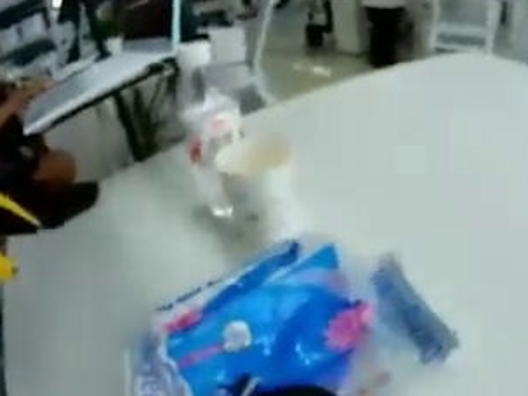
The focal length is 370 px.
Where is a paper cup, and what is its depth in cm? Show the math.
Position in the image: (270, 191)
Endpoints: (227, 199), (294, 179)
Size in pixels = sqrt((294 - 227)^2 + (199 - 179)^2) = 70 px
Physical size ≈ 5.7 cm
Distance from the camera = focal length * physical size / size in pixels = 370 * 5.7 / 70 = 30.1 cm
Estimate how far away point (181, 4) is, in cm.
41.8
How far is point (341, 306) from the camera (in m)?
0.24
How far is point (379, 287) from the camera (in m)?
0.26
